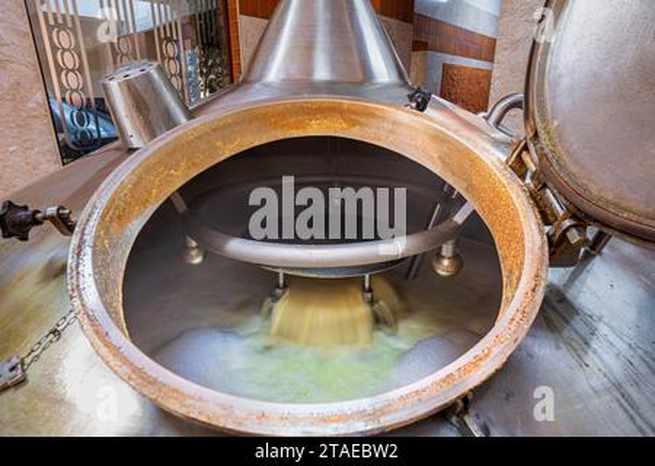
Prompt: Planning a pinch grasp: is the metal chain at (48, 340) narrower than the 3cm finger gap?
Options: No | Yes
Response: Yes

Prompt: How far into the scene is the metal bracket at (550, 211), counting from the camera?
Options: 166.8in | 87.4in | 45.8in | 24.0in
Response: 24.0in

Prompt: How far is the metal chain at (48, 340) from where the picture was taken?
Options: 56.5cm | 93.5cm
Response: 56.5cm

